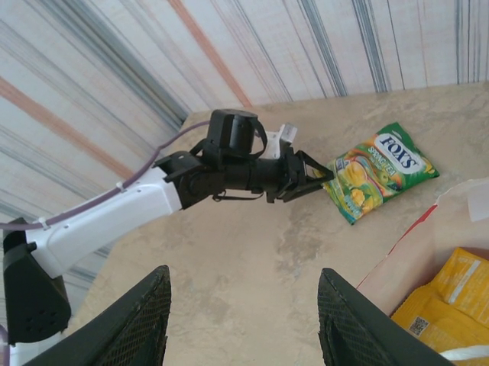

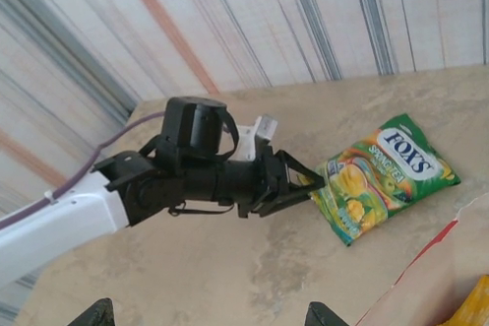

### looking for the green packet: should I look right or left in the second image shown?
right

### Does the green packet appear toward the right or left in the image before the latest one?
right

